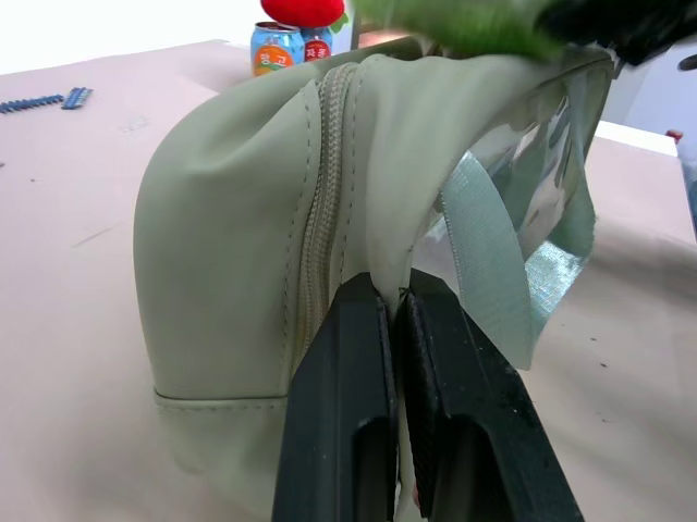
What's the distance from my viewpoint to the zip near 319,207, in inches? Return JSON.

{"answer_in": 4.0}

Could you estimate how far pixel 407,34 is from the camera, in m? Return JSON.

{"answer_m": 0.116}

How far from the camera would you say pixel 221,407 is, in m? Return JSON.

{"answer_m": 0.121}

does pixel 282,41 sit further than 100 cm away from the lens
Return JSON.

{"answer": false}

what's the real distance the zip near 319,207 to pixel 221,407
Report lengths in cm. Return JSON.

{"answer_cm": 6.4}

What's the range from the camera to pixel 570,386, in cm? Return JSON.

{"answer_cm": 22.9}

